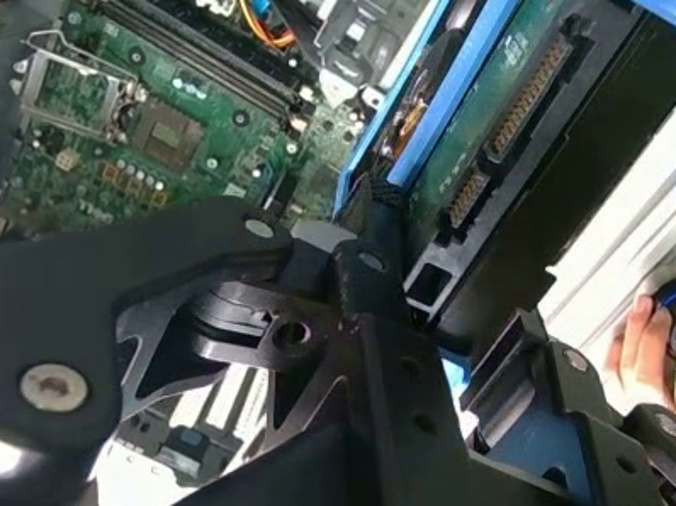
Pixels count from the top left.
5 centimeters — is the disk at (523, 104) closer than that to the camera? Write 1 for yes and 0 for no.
0
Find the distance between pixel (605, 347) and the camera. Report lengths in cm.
about 52.5 centimeters
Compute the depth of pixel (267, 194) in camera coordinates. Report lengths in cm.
about 48.0 centimeters
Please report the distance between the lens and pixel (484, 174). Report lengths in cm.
about 12.7 centimeters
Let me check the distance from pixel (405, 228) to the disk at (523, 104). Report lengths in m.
about 0.040 meters
